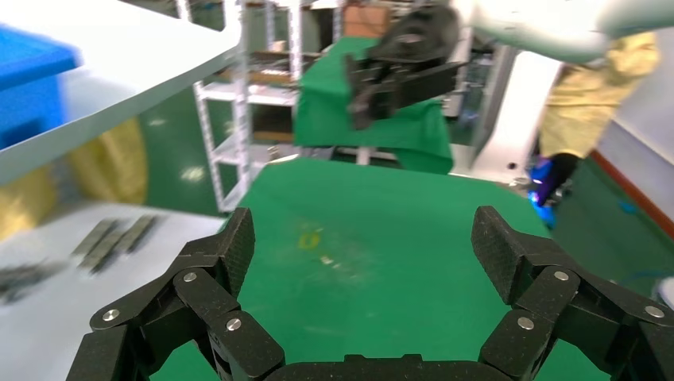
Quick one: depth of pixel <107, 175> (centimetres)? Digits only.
83
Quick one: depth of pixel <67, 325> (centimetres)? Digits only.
56
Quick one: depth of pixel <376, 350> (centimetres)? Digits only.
43
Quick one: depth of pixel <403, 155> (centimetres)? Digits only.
149
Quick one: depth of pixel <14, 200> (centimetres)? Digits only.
71
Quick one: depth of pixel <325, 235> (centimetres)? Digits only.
61
